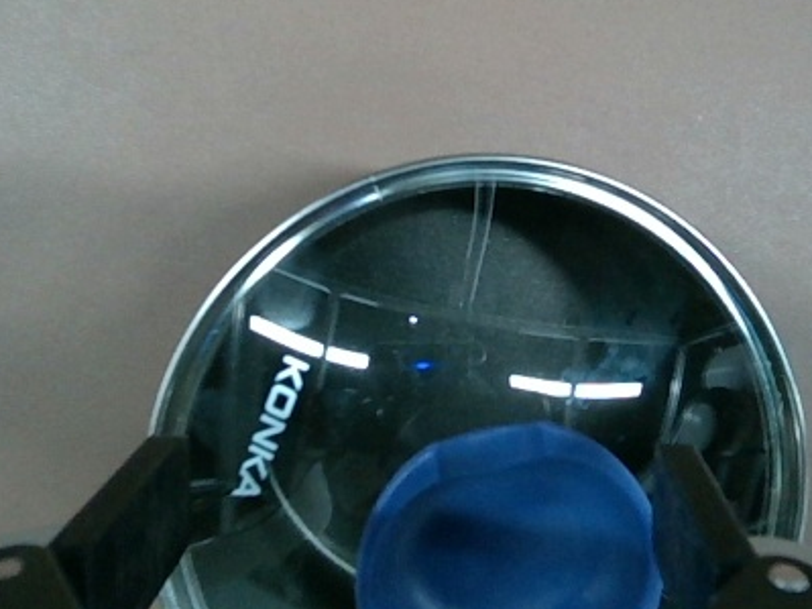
Q: Need the vertical delta between the gripper's pointing axis and the blue knob at [517, 546] in tool coordinates. Use m. Tell me briefly.
A: Offset is 0.008 m down.
Q: Where does the blue knob at [517, 546] sit laterally compared with the fingertips, in m? Tell me briefly.
A: It comes to 0.019 m right.
